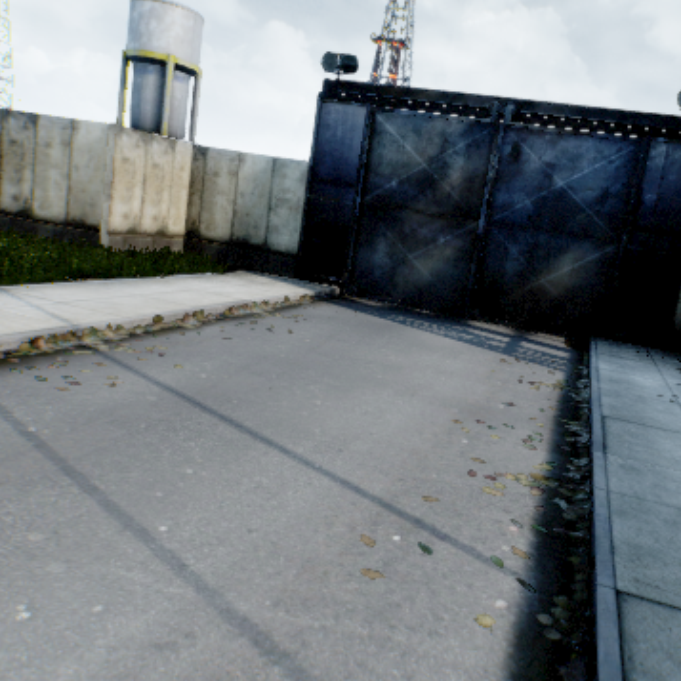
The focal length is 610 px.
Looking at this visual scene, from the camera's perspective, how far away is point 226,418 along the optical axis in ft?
23.8

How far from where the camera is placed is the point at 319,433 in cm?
712

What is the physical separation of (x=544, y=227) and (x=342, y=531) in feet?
44.4

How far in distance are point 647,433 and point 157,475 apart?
20.4ft

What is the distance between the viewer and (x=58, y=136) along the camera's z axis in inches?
709

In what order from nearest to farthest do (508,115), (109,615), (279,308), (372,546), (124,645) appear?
(124,645) → (109,615) → (372,546) → (279,308) → (508,115)

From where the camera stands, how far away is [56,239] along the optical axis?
1820 cm

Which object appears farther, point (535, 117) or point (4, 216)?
point (4, 216)

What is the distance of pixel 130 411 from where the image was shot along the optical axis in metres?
7.17

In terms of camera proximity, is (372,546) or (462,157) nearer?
(372,546)

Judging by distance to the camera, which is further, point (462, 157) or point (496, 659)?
point (462, 157)

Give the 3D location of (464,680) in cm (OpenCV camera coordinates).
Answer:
(73, 196, 354)

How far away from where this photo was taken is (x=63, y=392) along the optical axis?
296 inches

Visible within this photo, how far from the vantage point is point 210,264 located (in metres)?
19.3

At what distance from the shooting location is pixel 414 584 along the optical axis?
4.42 m

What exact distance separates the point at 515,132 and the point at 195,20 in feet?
93.2

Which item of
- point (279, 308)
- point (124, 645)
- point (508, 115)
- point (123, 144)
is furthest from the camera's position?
point (123, 144)

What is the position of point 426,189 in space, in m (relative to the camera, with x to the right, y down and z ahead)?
(2.57, -4.43, 17.52)

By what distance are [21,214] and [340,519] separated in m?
17.2

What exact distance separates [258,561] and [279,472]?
1.52 m

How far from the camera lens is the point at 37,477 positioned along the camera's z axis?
17.9 ft

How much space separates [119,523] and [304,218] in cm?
1510

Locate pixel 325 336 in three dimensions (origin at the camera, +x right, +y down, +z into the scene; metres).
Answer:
(-0.24, -0.10, 12.44)
